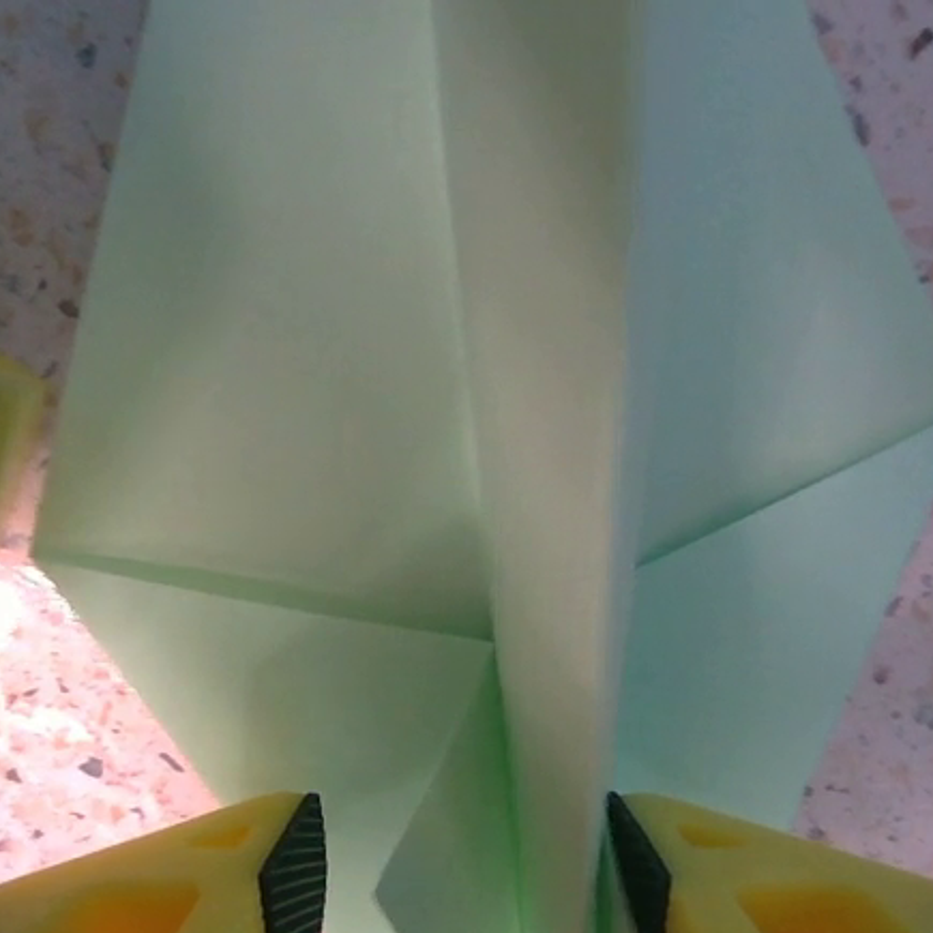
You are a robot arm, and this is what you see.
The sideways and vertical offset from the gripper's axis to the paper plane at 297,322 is 0.020 meters to the left and 0.049 meters up.
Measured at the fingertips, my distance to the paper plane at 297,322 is 0.062 meters.
